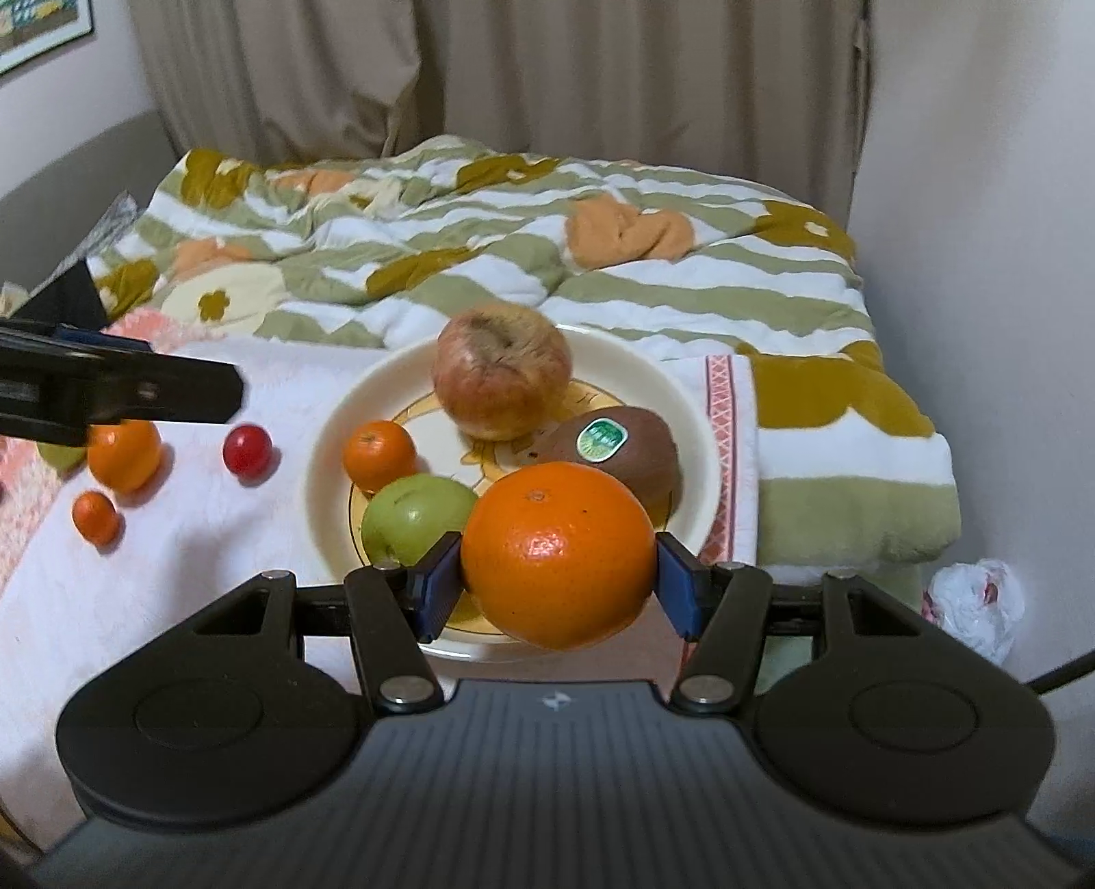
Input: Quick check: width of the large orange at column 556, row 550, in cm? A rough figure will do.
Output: 5
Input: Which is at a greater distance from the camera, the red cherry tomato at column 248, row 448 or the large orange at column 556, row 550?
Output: red cherry tomato
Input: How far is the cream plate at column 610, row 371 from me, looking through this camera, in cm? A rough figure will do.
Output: 29
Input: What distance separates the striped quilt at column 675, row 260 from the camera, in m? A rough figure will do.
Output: 0.78
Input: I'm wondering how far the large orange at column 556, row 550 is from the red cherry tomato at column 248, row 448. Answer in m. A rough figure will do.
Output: 0.23
